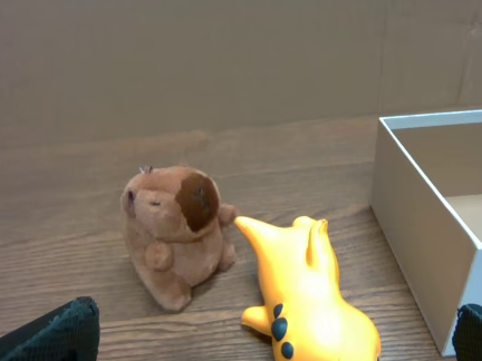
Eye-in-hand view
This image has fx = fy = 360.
For the yellow toy at <325, 333> versus the brown plush toy at <179, 216>, the item nearer the tool tip is the yellow toy.
